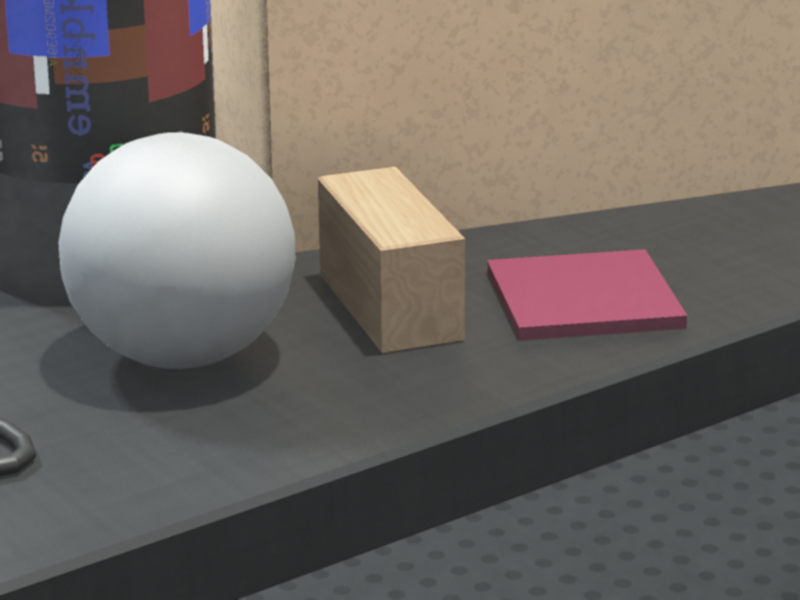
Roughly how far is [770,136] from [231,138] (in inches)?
7.13

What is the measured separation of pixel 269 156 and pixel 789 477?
136.5 cm

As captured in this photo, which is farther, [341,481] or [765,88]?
[765,88]

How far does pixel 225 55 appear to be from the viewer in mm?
780

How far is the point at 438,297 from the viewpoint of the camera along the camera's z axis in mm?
685

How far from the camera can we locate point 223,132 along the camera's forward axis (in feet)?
2.616

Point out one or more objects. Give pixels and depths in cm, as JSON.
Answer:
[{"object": "block", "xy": [392, 259], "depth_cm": 67.5}]

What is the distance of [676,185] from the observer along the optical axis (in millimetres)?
793

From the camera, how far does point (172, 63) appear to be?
2.298ft

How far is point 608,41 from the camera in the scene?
0.763 metres

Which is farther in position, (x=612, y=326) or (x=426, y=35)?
(x=426, y=35)

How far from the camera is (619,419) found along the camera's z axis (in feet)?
2.227

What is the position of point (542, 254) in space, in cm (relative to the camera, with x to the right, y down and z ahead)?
(4.5, -1.4, 75.3)

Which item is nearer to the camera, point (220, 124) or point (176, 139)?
point (176, 139)

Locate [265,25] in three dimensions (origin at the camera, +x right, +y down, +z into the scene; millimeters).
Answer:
(-41, -84, 725)

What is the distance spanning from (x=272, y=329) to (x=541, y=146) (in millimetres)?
123

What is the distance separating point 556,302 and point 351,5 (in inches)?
4.42

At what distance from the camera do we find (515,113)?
76.2 centimetres
